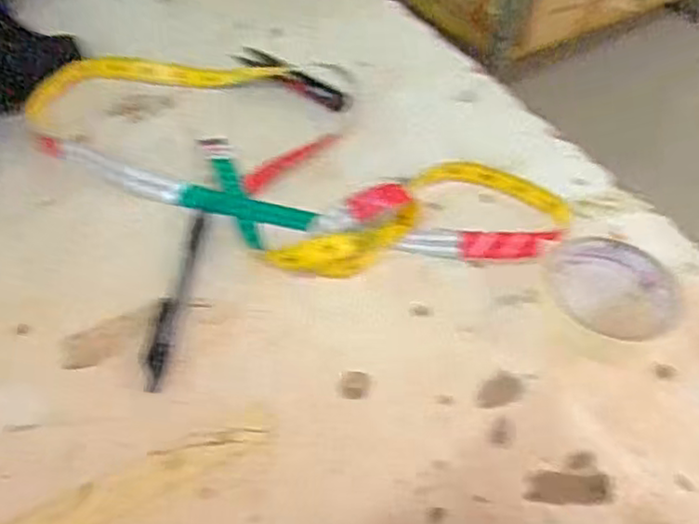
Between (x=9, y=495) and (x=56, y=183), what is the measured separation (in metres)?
0.223

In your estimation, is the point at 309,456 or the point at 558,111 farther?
the point at 558,111

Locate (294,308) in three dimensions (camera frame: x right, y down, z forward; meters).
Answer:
(-0.034, 0.029, 0.423)

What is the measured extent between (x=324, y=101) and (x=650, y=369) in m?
0.315

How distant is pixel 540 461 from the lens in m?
0.375

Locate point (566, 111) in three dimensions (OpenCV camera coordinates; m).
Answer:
(0.555, -0.384, 1.759)

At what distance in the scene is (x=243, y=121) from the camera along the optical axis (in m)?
0.542

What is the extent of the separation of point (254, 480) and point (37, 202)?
25.1 cm

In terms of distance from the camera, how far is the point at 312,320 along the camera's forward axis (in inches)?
16.53

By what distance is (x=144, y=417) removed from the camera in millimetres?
374

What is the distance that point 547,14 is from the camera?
167.9 cm

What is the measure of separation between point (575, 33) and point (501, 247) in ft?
4.767

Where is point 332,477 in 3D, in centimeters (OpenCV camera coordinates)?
(-0.9, 11.3, 36.3)

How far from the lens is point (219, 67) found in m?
0.583

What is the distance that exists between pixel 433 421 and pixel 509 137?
0.263m

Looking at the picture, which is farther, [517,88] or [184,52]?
[517,88]

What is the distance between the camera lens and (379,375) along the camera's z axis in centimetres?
40.2

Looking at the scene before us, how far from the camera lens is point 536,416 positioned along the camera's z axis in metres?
0.391

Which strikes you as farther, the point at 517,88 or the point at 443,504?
the point at 517,88

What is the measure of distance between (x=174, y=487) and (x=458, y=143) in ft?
1.104

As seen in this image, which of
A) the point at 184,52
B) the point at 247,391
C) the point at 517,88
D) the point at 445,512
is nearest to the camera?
the point at 445,512

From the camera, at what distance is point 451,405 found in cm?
39.3

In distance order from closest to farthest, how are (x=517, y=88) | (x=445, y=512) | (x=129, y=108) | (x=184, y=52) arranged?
(x=445, y=512), (x=129, y=108), (x=184, y=52), (x=517, y=88)
